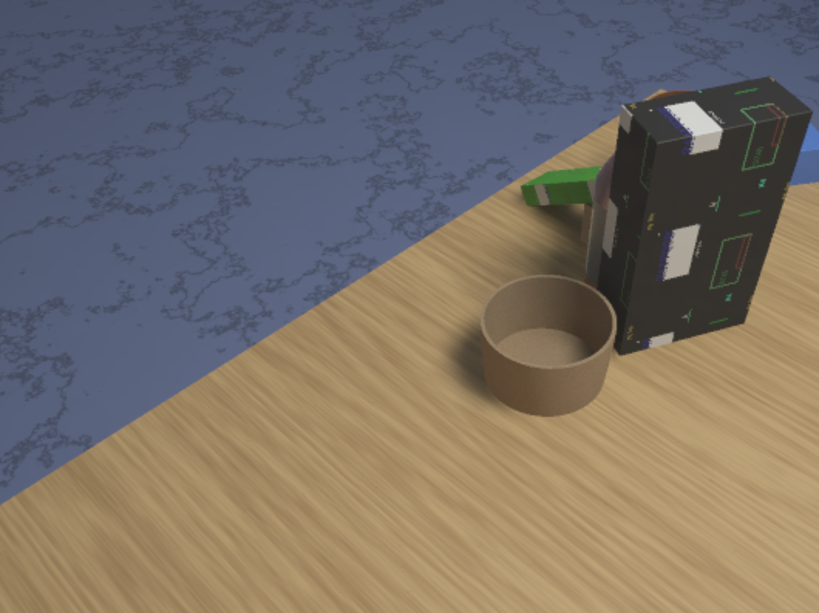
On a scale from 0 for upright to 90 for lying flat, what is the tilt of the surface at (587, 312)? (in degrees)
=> 3°
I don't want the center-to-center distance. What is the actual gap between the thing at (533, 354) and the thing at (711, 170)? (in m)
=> 0.015 m
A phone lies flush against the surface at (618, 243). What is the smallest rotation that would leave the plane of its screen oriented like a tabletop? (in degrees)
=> 90°
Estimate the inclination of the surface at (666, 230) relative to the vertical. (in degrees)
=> 0°
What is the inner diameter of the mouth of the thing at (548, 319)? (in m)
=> 0.115 m
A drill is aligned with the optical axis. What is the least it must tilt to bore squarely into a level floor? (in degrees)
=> 48°
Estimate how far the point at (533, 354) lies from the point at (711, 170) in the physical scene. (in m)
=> 0.236 m
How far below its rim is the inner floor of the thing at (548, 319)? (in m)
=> 0.064 m
